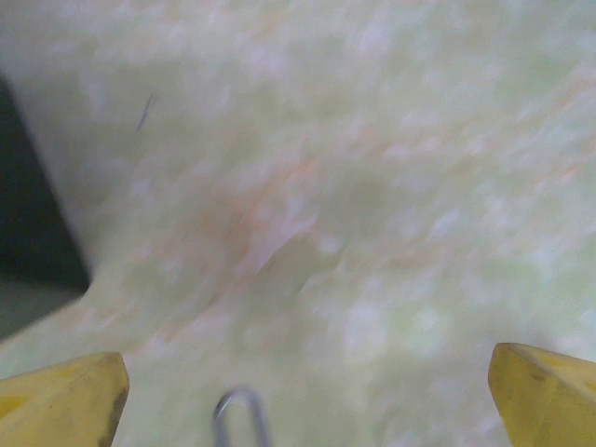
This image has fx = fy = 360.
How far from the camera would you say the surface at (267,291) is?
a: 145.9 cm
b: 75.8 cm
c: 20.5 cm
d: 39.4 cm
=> c
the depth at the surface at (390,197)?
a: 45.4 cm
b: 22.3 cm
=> b
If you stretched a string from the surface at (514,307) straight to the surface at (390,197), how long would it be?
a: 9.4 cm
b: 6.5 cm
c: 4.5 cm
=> a
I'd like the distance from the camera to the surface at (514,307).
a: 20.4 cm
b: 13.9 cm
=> a
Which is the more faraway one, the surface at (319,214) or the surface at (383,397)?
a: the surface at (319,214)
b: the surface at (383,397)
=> a
